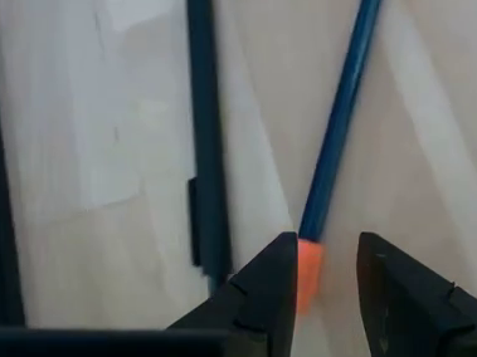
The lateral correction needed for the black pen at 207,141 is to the left.
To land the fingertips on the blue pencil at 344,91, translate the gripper 0.007 m to the right, 0.037 m up and 0.044 m forward.
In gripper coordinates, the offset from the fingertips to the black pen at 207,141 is 0.039 m to the left, 0.021 m up and 0.040 m forward.
